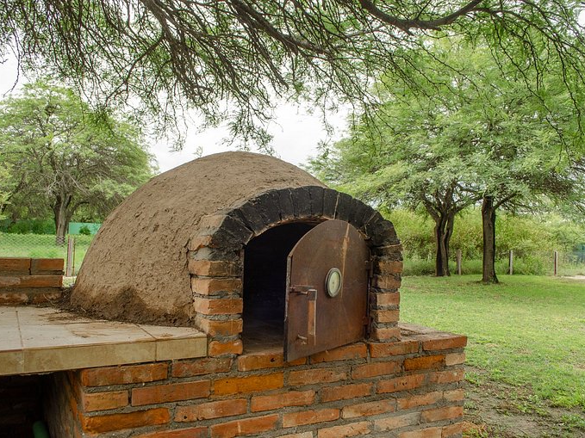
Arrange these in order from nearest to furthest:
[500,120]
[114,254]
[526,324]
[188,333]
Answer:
[188,333] → [114,254] → [526,324] → [500,120]

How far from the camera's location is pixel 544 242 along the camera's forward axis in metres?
19.2

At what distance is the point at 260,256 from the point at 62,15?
8.87ft

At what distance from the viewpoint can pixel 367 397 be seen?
8.98ft

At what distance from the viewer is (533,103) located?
21.9 feet

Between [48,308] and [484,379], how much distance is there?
14.4ft

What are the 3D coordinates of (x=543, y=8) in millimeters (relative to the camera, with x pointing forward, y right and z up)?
(3603, 1944, 1636)

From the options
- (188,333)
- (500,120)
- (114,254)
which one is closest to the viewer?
(188,333)

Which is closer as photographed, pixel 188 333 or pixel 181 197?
pixel 188 333

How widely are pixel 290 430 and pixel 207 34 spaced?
3.48 meters

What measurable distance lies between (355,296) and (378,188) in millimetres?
10664

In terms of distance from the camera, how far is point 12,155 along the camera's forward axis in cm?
1894

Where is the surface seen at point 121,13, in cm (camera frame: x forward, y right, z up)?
(444, -162, 195)

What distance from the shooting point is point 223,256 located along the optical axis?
2.37 m

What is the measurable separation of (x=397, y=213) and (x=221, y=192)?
17.3m

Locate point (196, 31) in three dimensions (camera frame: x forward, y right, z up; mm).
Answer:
(4611, -941, 1849)

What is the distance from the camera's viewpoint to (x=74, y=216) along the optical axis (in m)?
27.0

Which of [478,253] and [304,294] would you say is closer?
[304,294]

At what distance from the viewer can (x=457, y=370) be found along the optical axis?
3.08 m

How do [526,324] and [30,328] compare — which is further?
[526,324]

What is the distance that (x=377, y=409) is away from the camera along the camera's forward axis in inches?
108

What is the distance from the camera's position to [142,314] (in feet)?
8.65

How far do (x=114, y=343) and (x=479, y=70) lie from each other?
9.74 meters
